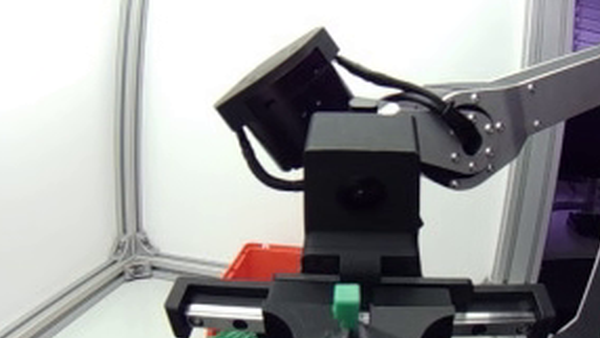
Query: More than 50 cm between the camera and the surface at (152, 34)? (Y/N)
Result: Y.
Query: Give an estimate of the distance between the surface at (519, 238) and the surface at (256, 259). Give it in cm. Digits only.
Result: 43.2
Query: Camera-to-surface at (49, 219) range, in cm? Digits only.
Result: 70.3
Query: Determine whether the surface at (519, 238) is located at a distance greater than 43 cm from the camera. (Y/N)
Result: Y.
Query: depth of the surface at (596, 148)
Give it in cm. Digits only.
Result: 166.7
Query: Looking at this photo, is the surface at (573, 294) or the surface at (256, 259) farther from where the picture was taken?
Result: surface at (573, 294)
